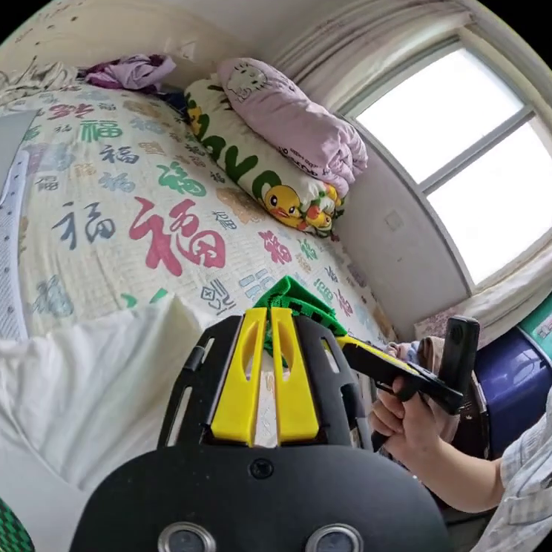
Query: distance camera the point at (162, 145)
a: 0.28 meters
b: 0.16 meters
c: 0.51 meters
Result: c
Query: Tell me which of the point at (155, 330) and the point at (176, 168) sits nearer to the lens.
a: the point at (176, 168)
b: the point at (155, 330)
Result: b
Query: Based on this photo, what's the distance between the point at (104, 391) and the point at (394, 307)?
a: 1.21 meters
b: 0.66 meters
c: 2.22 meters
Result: a
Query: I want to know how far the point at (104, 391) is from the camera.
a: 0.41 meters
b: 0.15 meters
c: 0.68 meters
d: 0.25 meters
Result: b
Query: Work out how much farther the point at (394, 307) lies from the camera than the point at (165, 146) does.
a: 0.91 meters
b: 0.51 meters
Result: b
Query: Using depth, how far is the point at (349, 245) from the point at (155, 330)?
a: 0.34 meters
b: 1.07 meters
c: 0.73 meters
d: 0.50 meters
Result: b
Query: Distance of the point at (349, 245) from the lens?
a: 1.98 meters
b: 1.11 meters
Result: b
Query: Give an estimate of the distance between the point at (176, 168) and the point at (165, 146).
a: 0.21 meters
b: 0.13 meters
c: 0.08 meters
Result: b
